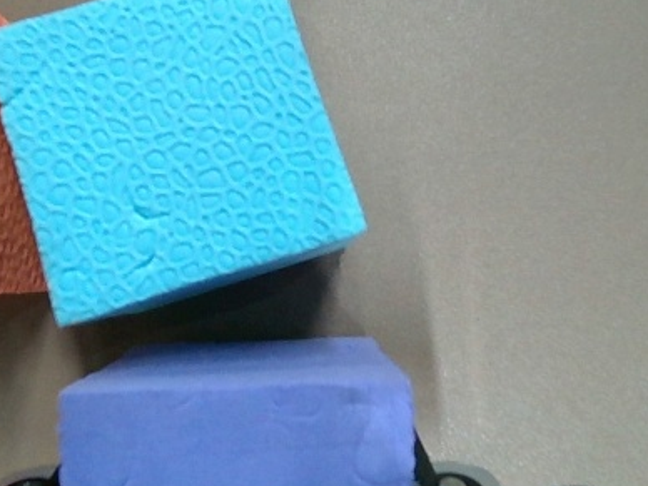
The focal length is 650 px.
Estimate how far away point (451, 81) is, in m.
0.185
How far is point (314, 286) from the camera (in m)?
0.178
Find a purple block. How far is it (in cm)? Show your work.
Pixel: (224, 463)
Endpoints: (62, 462), (413, 462)
Apparent span = 413 - 62 = 351 px
True span: about 5.7 cm
Distance = focal length * true span / apparent span = 650 * 5.7 / 351 = 10.6 cm
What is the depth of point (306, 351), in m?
0.147
